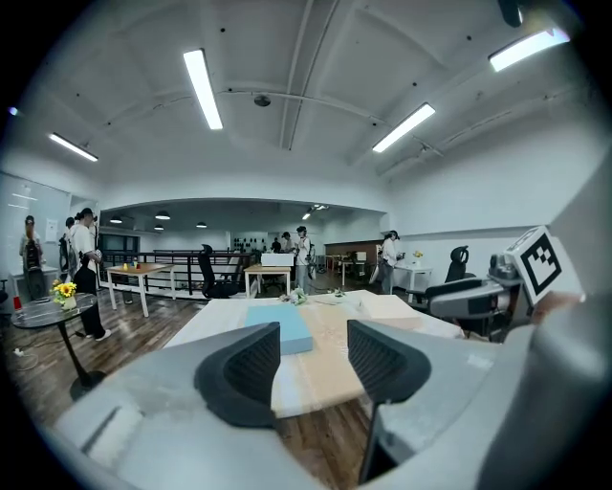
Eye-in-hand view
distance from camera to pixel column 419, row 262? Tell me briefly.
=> Close to 2.57 m.
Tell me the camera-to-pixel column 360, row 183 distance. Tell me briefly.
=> 3.32 m.
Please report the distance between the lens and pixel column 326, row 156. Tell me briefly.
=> I'd say 3.09 m.
